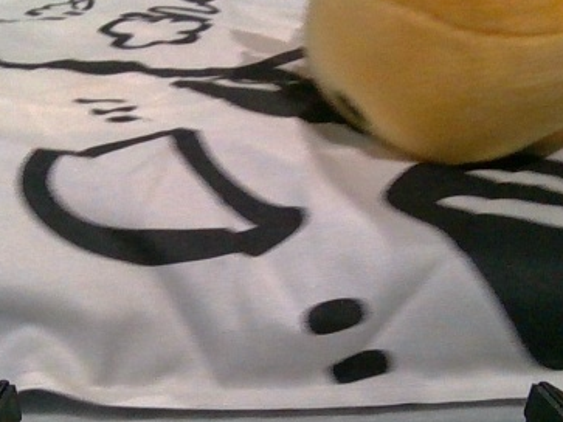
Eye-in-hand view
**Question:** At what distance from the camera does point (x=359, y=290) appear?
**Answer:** Around 0.162 m.

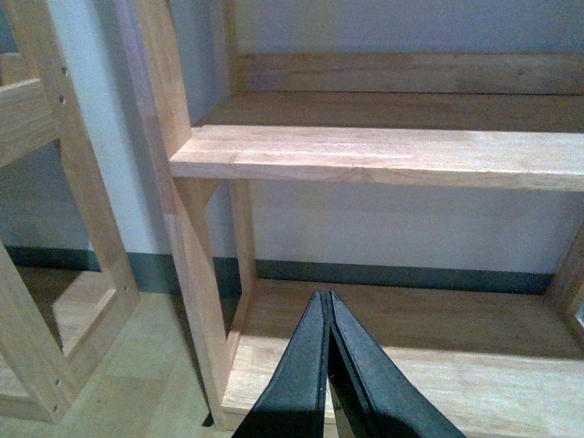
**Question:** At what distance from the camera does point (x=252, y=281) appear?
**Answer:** Around 0.781 m.

